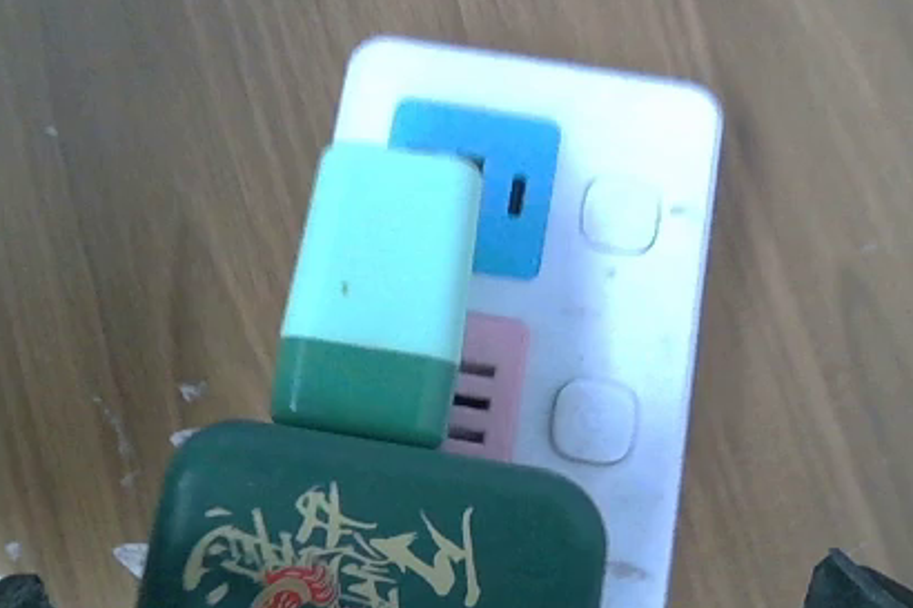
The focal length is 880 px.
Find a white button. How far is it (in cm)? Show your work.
Position in the image: (593, 417)
Edges: (594, 379), (594, 462)
Apparent span = 462 - 379 = 83 px
Physical span ≈ 1.6 cm
Depth = focal length × physical span / apparent span = 880 × 1.6 / 83 = 17.0 cm
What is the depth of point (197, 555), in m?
0.105
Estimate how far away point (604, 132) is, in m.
0.176
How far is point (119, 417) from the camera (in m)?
0.196
